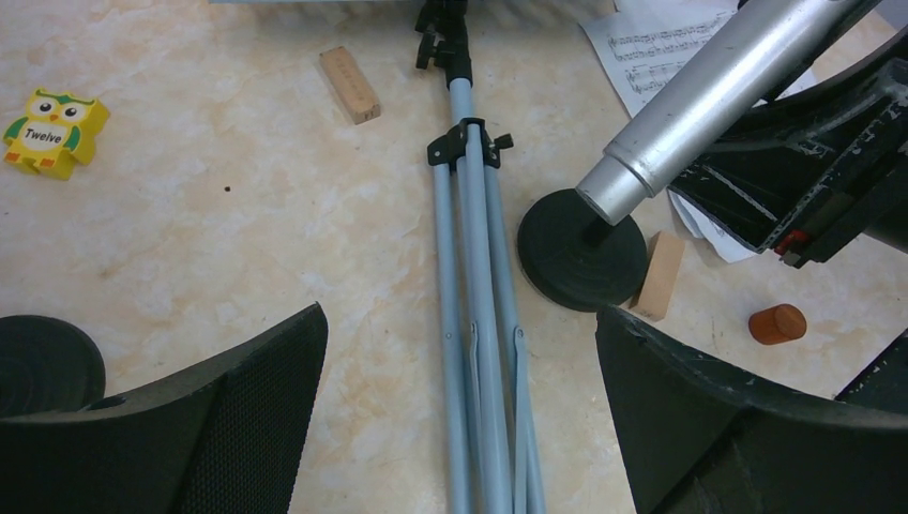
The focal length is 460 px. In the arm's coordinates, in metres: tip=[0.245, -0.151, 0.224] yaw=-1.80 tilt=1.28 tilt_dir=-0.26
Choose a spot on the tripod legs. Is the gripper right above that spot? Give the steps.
Tripod legs: at (471, 246)
Spot straight below the gripper: (430, 395)
Gap right in the picture ~ 0.025 m
Gap up in the picture ~ 0.097 m
Picture right, in the arm's axes = (cos(yaw), sin(yaw)) = (cos(-1.80), sin(-1.80)) = (-0.227, -0.974)
Picture up, in the arm's axes = (-sin(yaw), cos(yaw)) = (0.974, -0.227)
Move = gap right * picture right + gap up * picture up = 0.025 * (-0.227, -0.974) + 0.097 * (0.974, -0.227) = (0.089, -0.046) m
New position = tip + move = (0.245, -0.151) + (0.089, -0.046) = (0.334, -0.197) m
Distance to move = sqrt(0.089**2 + (-0.046)**2) = 0.100 m
Lined up (within 0.02 m)? 0.100 >= 0.02, so no
